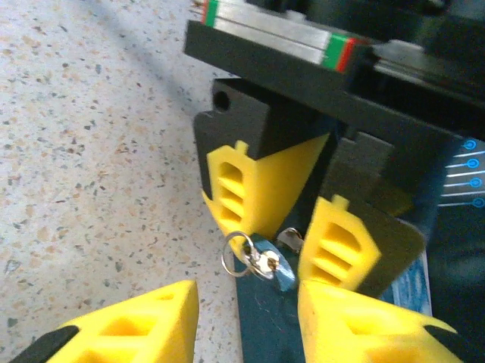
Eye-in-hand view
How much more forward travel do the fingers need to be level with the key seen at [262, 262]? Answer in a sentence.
Only counting the approach direction, the key seen at [262, 262] is forward of the fingertip plane by 2.3 centimetres.

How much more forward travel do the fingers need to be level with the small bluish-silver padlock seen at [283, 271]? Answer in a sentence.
Only counting the approach direction, the small bluish-silver padlock seen at [283, 271] is forward of the fingertip plane by 1.8 centimetres.

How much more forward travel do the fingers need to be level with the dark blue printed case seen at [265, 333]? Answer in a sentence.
Only counting the approach direction, the dark blue printed case seen at [265, 333] is forward of the fingertip plane by 4.2 centimetres.

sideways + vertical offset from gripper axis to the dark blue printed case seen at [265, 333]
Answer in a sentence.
The in-plane displacement from the gripper axis to the dark blue printed case seen at [265, 333] amounts to 1.1 centimetres right and 7.4 centimetres down.

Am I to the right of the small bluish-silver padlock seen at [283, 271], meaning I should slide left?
No.

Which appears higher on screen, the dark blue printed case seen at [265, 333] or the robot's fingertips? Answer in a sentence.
In the picture, the robot's fingertips appear higher than the dark blue printed case seen at [265, 333].

